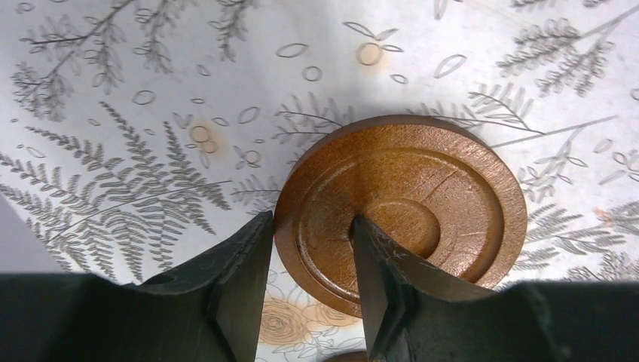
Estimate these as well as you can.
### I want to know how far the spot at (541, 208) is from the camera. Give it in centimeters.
Approximately 14.2 centimeters

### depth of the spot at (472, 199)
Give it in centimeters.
Approximately 13.4 centimeters

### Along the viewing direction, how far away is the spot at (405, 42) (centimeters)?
Approximately 11.5 centimeters

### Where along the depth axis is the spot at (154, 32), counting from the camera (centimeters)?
Approximately 12.2 centimeters

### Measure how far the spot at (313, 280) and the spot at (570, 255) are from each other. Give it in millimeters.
Approximately 124 millimeters

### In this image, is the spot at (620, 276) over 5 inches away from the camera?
Yes

